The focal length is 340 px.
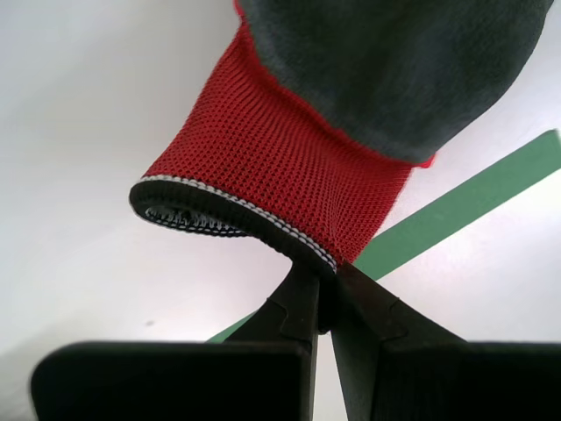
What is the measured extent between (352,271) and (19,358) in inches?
8.76

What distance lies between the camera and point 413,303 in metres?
0.212

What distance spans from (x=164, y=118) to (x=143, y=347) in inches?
6.61

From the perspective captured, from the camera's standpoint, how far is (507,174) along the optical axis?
0.198m

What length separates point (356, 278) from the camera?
84 millimetres

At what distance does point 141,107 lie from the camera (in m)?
0.180

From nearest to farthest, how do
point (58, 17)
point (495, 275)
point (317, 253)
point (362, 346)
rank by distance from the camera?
point (362, 346)
point (317, 253)
point (58, 17)
point (495, 275)

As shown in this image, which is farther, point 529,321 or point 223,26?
point 529,321

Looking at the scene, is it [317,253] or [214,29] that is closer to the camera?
[317,253]

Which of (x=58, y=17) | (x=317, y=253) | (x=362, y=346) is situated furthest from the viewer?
(x=58, y=17)

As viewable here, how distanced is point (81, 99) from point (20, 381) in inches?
6.79

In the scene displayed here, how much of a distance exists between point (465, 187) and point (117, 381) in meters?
0.208

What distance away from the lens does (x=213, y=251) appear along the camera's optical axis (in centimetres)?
19.7

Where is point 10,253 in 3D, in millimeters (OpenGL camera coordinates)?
(-153, -24, -191)

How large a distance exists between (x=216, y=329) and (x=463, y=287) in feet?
0.505

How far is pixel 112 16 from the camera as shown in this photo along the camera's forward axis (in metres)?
0.170

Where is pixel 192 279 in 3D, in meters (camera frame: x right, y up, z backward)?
(-0.052, -0.040, -0.199)

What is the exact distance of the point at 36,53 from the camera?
17.2 cm

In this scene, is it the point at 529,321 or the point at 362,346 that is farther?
the point at 529,321

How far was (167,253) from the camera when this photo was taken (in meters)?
0.195

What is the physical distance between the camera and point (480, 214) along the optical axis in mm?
202

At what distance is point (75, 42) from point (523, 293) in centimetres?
29.4

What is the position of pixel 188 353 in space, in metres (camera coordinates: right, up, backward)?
(-0.009, -0.014, -0.033)
